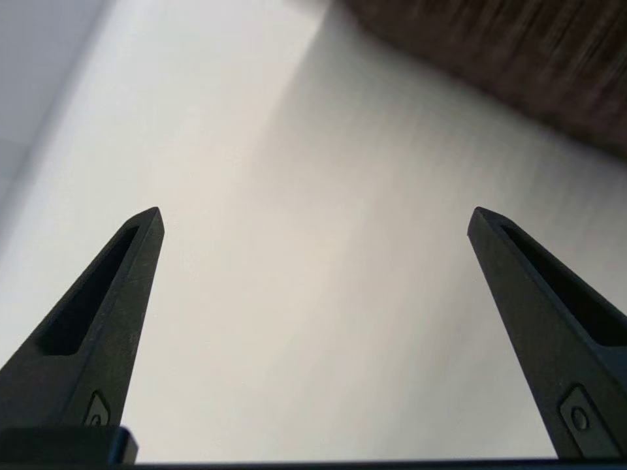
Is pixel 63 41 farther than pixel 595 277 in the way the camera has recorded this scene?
Yes

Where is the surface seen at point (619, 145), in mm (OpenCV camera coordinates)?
(184, -54, 263)

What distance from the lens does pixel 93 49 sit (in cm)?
37.6

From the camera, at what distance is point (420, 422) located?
11.68 inches

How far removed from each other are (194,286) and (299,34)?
0.218m

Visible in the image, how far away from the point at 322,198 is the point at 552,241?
6.18 inches

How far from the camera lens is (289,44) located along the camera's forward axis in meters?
0.332

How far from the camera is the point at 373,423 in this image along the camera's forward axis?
0.304 meters

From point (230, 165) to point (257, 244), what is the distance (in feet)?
0.225

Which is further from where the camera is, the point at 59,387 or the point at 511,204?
the point at 511,204

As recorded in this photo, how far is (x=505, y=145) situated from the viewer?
0.959 ft

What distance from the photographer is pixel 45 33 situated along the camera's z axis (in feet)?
1.098

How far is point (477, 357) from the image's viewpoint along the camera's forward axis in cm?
29.0

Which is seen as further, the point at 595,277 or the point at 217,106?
the point at 217,106

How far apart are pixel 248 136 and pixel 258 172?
3.0 centimetres

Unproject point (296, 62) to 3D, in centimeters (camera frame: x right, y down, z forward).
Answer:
(-1.4, -13.5, 33.0)

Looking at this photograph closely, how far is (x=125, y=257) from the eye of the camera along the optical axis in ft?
0.318

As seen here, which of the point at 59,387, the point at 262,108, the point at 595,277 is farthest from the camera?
the point at 262,108

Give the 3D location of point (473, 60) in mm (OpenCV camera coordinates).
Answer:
(99, -109, 268)

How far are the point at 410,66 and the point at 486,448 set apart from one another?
0.889ft

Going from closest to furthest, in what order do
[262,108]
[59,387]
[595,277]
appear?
[59,387] < [595,277] < [262,108]

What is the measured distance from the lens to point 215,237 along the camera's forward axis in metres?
0.340

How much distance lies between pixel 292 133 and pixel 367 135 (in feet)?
0.189
